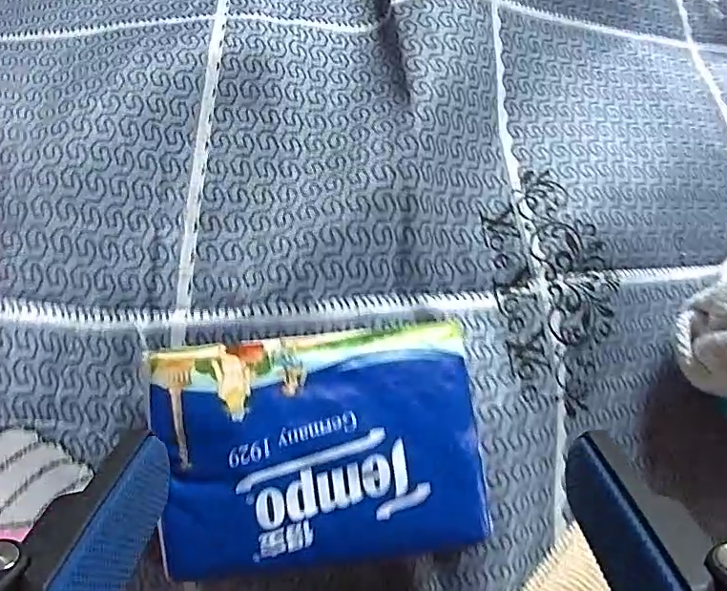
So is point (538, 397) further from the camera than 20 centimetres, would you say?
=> no
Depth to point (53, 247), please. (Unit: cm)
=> 14.5 centimetres
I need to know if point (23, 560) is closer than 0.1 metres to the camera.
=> yes
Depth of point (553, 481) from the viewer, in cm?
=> 15.4 centimetres
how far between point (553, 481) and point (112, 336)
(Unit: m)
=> 0.127 metres
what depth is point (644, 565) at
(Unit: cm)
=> 7.6 centimetres
